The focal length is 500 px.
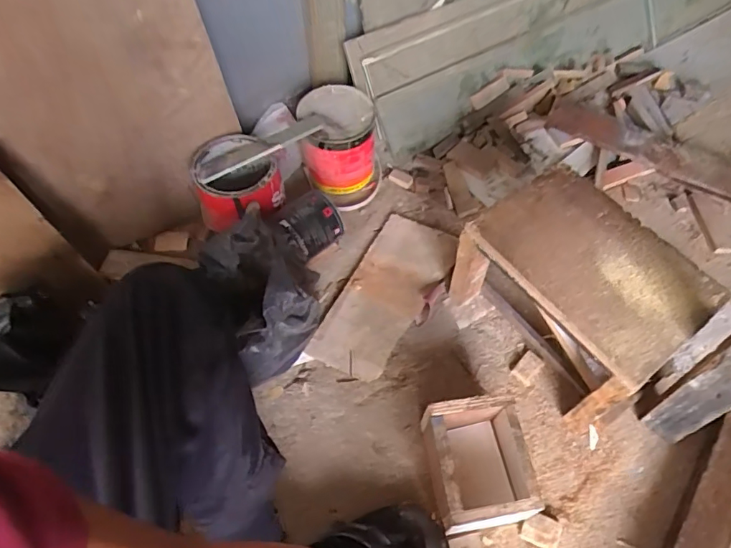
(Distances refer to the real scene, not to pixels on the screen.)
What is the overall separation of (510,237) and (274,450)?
0.44m

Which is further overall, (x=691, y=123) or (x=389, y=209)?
(x=691, y=123)

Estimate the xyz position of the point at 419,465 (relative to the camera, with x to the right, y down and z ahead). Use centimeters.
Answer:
(8.3, 29.3, 75.7)

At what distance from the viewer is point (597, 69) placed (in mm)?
1223

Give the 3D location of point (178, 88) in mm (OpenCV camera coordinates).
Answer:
(-318, -316, 863)

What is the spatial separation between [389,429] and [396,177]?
528 millimetres

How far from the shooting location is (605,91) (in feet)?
3.97

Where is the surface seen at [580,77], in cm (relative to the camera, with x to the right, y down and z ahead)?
(53.9, -49.0, 121.7)

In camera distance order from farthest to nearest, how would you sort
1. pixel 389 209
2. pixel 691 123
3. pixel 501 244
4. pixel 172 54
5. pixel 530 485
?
pixel 691 123
pixel 389 209
pixel 172 54
pixel 501 244
pixel 530 485

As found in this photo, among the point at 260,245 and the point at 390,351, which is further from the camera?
the point at 390,351

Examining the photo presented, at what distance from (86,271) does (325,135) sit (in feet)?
1.59

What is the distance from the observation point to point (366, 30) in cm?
102.5

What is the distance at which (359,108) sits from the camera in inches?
37.77

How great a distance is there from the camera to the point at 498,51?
113.1cm

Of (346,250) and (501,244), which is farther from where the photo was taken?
(346,250)

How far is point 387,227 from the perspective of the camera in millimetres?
998

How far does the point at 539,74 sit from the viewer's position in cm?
113.2

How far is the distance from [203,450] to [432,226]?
63.0 centimetres

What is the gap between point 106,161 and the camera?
871 mm

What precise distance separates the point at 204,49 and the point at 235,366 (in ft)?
1.79

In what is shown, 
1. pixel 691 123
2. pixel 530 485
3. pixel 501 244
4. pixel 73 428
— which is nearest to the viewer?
pixel 73 428

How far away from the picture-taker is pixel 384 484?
2.420ft

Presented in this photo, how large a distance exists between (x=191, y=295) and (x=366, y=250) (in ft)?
1.51
